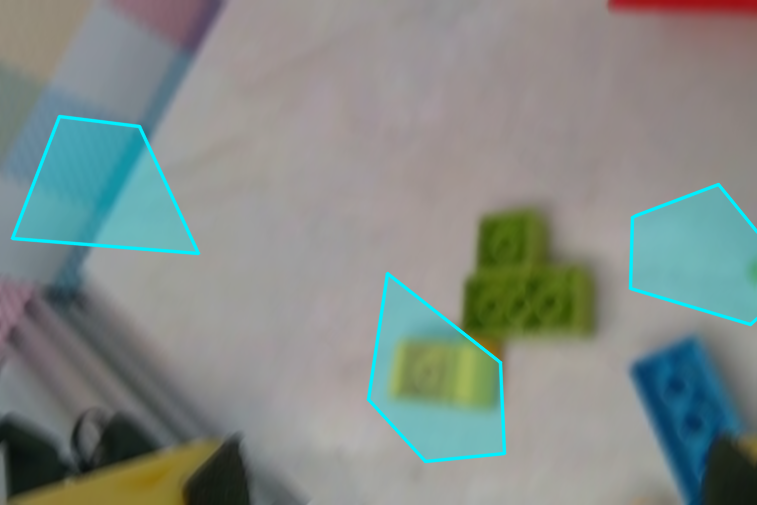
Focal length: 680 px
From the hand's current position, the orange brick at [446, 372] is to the left.
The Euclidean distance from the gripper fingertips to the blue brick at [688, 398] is 8 in.
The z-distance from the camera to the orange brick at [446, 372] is 13 in.
